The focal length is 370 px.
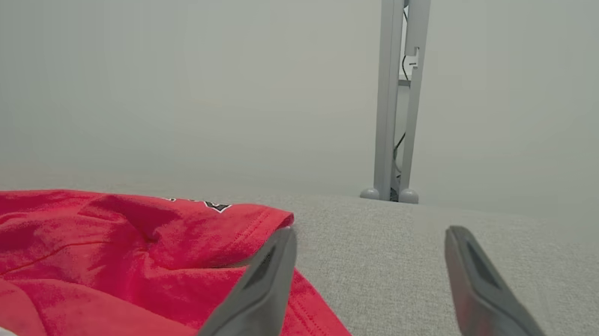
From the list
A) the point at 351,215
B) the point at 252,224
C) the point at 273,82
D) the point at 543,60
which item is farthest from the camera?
the point at 273,82

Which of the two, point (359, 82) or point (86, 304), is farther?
point (359, 82)

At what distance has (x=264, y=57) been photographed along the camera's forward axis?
671 millimetres

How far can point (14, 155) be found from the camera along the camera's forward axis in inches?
35.37

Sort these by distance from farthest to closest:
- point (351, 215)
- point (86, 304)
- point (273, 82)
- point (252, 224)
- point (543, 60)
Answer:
point (273, 82) → point (543, 60) → point (351, 215) → point (252, 224) → point (86, 304)

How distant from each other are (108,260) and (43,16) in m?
0.674

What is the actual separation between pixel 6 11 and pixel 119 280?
74.0cm

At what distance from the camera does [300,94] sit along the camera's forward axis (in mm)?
676

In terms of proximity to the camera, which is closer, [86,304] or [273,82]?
[86,304]

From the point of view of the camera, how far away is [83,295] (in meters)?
0.231

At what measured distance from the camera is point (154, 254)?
275mm

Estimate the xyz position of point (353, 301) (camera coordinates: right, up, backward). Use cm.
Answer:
(3.7, -9.4, -25.0)

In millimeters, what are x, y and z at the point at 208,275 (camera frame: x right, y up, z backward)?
(-57, -68, -242)

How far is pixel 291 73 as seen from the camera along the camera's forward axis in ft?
2.188

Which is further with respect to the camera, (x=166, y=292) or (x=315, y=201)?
(x=315, y=201)

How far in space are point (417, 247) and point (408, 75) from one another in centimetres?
39.3

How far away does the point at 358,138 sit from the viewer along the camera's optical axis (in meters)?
0.674

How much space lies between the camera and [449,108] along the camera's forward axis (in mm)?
620

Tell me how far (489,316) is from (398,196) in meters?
0.662

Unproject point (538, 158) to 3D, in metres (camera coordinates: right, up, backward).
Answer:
(0.419, 0.021, -0.595)

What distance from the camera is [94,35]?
0.742 meters

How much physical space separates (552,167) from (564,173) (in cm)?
2.5
